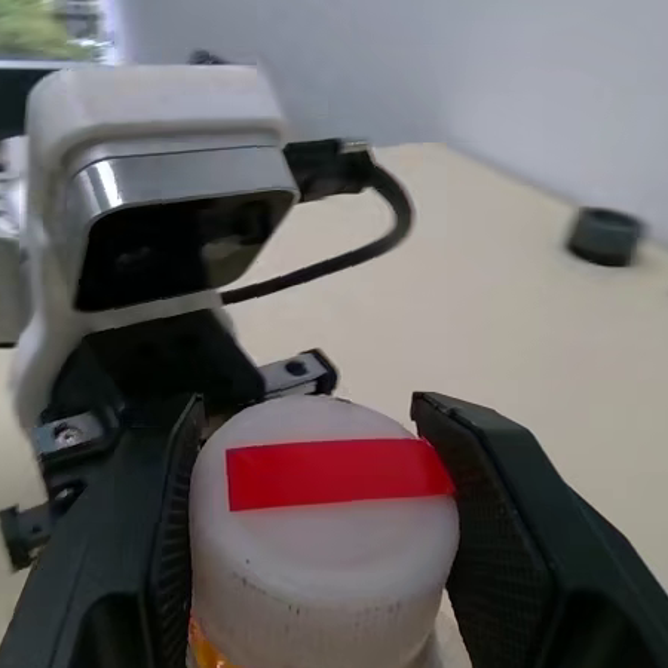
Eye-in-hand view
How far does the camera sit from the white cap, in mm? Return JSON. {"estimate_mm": 70}
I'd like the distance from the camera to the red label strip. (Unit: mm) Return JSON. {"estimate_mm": 81}
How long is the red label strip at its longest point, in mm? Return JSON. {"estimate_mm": 30}
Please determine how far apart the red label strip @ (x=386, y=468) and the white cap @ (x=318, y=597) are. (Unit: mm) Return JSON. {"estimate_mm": 20}
